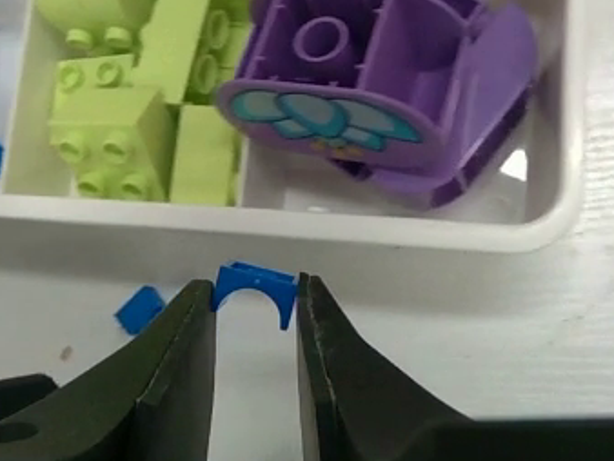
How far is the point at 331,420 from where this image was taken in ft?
0.269

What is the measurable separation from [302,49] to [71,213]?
0.079 meters

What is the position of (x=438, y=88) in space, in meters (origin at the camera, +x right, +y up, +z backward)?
(0.034, 0.037, -0.185)

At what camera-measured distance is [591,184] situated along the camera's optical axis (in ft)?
0.721

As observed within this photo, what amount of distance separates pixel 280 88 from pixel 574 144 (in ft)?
0.226

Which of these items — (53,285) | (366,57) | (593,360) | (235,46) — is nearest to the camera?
(366,57)

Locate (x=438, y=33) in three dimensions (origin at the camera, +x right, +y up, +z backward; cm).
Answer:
(3.3, 4.9, -17.9)

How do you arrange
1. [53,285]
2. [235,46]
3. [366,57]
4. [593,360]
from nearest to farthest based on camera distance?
[366,57]
[593,360]
[235,46]
[53,285]

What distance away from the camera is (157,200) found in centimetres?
22.6

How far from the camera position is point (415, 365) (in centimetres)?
22.8

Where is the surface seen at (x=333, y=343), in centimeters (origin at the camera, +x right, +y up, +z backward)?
(0.4, -1.6, -10.6)

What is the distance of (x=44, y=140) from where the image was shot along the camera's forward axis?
0.250m

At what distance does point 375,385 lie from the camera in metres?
0.090

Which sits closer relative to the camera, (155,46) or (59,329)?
(155,46)

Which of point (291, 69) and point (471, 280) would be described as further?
point (471, 280)

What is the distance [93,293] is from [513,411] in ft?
0.497

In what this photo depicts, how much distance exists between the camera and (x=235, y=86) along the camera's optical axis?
178 millimetres

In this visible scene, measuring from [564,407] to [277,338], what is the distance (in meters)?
0.091

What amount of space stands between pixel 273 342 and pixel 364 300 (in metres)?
0.034

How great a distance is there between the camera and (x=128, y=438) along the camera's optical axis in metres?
0.077

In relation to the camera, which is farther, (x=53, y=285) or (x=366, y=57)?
(x=53, y=285)

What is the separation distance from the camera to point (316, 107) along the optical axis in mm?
176
